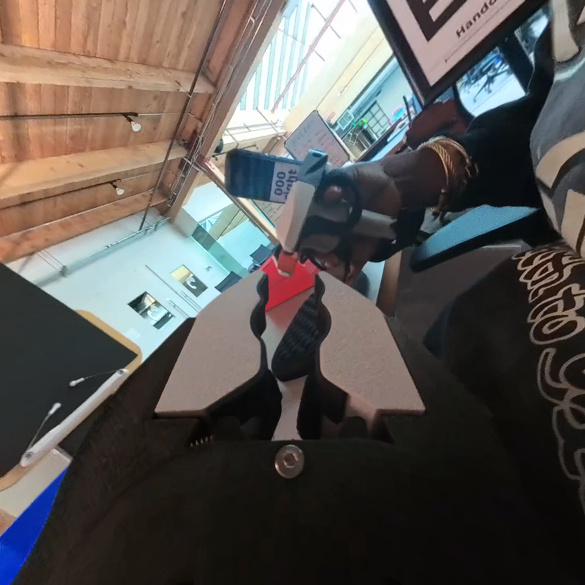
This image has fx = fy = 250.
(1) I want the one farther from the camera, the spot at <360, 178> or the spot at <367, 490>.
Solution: The spot at <360, 178>
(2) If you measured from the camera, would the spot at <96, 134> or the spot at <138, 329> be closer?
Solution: The spot at <96, 134>
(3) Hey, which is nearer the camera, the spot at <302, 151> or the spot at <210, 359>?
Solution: The spot at <210, 359>
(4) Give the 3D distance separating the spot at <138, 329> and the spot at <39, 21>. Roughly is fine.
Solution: 13 ft
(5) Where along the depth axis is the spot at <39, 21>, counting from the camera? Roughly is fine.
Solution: 7 ft
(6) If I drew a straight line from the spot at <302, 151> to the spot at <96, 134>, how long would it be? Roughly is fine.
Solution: 11 ft
